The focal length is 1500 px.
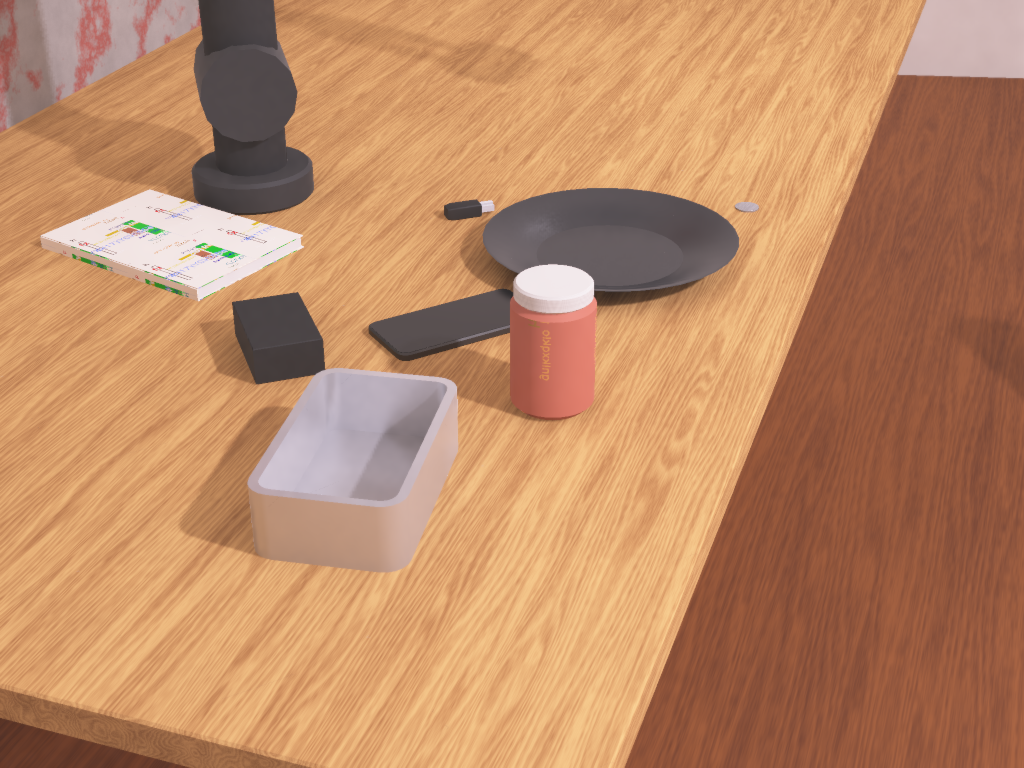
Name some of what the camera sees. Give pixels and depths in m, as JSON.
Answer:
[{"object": "plate", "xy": [614, 237], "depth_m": 1.539}, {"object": "phone", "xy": [445, 325], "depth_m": 1.358}]

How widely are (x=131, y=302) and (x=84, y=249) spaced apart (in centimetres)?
11.4

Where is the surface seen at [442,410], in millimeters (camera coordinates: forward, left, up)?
(1133, 52, -20)

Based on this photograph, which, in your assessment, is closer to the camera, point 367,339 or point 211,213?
point 367,339

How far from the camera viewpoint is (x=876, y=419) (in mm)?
2657

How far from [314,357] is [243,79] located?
0.40m

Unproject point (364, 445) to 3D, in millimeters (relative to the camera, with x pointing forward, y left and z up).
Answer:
(1188, 117, -49)

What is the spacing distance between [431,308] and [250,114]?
1.095ft

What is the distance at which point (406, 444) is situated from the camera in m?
1.19

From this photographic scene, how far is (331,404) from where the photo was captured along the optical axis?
3.927 feet

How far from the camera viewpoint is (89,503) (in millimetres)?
1123

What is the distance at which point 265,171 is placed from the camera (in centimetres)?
160.9

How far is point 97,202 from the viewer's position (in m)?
1.64

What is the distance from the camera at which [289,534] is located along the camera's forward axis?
41.18 inches

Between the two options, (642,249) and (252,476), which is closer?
(252,476)

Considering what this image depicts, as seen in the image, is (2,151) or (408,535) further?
(2,151)

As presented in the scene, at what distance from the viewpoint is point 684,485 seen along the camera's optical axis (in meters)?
1.14

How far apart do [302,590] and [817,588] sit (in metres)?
1.35
